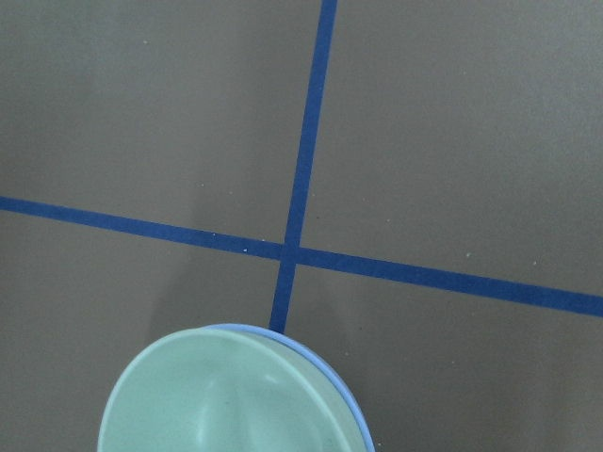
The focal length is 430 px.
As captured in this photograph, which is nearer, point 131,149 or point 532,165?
point 532,165

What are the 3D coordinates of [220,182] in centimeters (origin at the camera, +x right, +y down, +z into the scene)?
(-5.2, -2.7, 27.5)

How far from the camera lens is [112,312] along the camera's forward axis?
0.28m

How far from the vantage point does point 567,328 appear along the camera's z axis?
0.21 m

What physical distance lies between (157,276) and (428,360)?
0.560 feet

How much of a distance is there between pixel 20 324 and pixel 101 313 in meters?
0.07

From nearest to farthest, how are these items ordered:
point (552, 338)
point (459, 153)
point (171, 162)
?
point (552, 338) → point (459, 153) → point (171, 162)

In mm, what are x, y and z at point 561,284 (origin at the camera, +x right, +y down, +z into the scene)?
(130, 30, 218)

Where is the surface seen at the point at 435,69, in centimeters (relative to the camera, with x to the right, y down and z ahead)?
(7.6, -8.9, 24.8)

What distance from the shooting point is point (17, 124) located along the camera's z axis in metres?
0.33

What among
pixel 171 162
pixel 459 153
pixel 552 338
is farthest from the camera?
pixel 171 162

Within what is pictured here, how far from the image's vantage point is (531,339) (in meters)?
0.22

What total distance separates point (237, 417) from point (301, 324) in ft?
0.20

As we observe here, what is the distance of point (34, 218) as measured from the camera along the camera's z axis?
31.0cm

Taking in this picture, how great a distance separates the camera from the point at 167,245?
27.9cm

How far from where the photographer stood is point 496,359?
0.726ft

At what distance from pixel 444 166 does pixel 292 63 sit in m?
0.11

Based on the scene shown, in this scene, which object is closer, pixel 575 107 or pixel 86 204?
pixel 575 107

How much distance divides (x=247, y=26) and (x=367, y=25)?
79 mm

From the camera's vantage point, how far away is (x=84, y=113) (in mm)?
310

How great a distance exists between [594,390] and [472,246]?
88 mm

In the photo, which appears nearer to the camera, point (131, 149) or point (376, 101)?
point (376, 101)

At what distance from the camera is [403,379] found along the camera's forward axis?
0.23m
